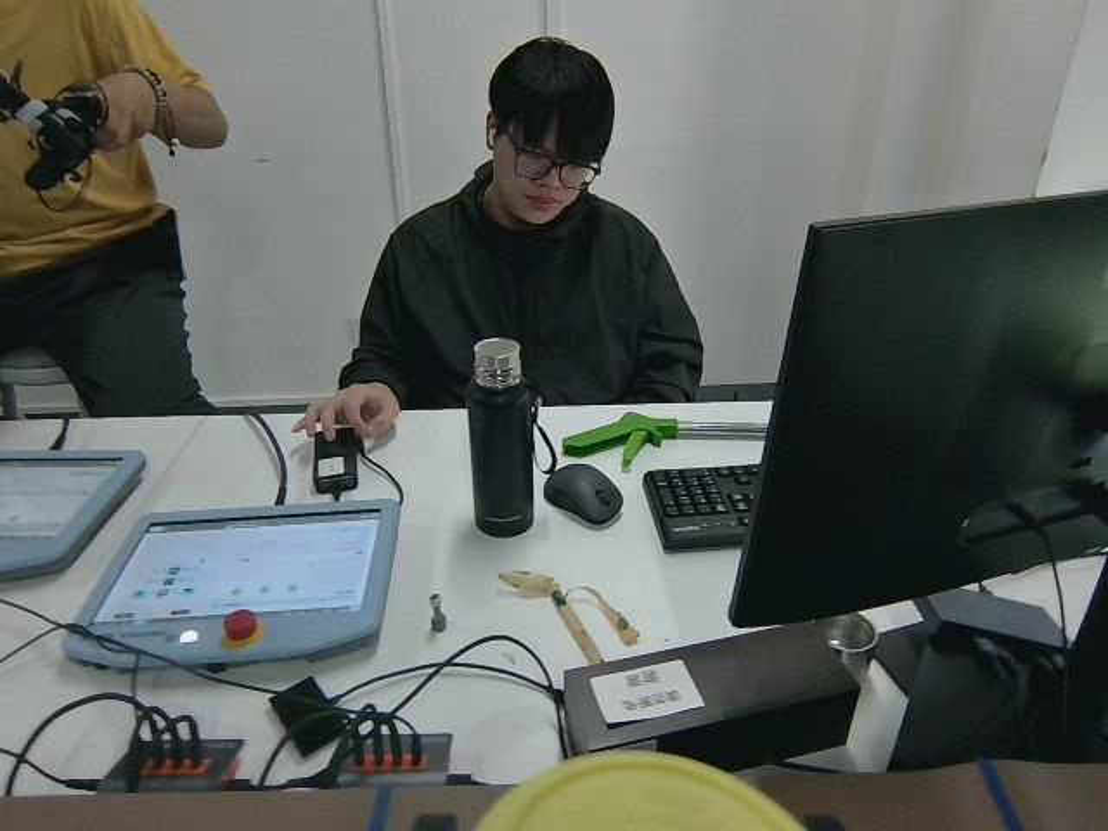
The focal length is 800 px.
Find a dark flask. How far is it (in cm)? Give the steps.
Position in the image: (497, 397)
Edge pixels: (495, 338), (504, 535)
Size in the image = √((504 - 495)² + (535 - 338)²) = 197 px
True size ≈ 21.8 cm
Depth = focal length × true size / size in the image = 800 × 21.8 / 197 = 88.5 cm
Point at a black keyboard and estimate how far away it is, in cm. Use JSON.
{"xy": [702, 506], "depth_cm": 92.2}
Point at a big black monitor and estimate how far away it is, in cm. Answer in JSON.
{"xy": [937, 457], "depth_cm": 56.3}
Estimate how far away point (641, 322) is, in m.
1.346
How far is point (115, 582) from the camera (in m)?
0.760
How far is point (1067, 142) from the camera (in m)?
1.559
